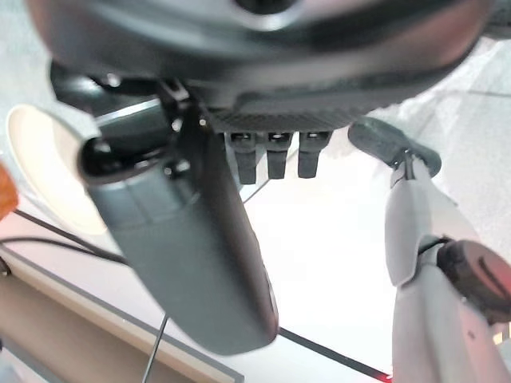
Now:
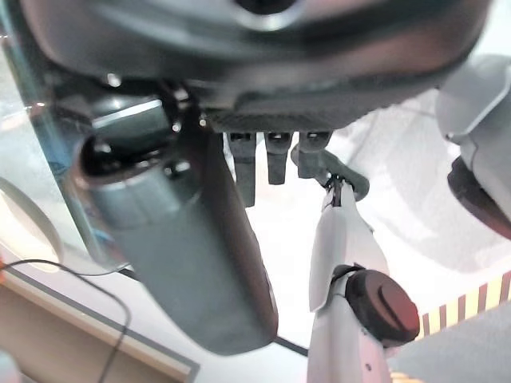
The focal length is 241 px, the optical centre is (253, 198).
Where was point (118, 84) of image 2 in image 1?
on the gripper
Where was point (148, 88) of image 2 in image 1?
on the gripper
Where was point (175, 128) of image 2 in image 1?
on the gripper
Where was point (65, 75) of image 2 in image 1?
on the gripper
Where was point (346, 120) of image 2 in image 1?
on the gripper
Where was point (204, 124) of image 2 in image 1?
on the gripper
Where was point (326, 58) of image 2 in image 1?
on the gripper
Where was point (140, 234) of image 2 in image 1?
on the gripper
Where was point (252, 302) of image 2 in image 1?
on the gripper
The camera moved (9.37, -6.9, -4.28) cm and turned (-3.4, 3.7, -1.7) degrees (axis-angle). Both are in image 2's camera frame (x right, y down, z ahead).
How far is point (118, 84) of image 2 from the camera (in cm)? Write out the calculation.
Match in image 1: it moves with the camera, so can't triangulate
Depth ≈ 4.8 cm
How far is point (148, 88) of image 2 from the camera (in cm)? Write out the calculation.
Match in image 1: it moves with the camera, so can't triangulate
Depth ≈ 5.0 cm
